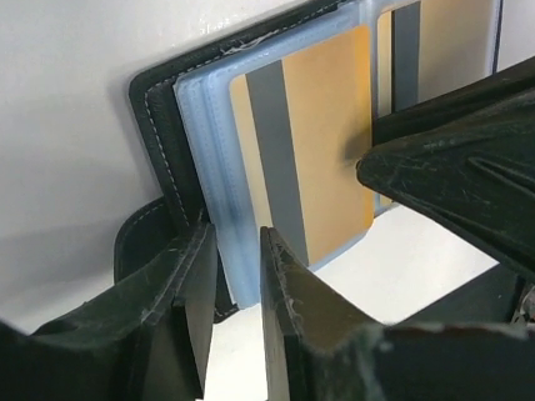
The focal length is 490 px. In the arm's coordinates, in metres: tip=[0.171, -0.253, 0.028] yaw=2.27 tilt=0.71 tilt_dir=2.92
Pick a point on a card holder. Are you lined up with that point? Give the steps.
Card holder: at (151, 93)
Going straight down, the gripper lands at: (210, 212)
Offset right in the image ≈ -0.014 m
Offset up in the image ≈ 0.041 m
Image right, in the arm's axes = (cos(yaw), sin(yaw)) = (cos(2.27), sin(2.27)) = (-0.644, 0.765)
Image up, in the arm's axes = (-sin(yaw), cos(yaw)) = (-0.765, -0.644)
Move = offset right * image right + offset up * image up = -0.014 * (-0.644, 0.765) + 0.041 * (-0.765, -0.644) = (-0.022, -0.037) m
New position = tip + move = (0.171, -0.253) + (-0.022, -0.037) = (0.149, -0.290) m
Length of the move = sqrt((-0.022)^2 + (-0.037)^2) = 0.043 m
Lined up (within 0.02 m)? 0.043 >= 0.02, so no
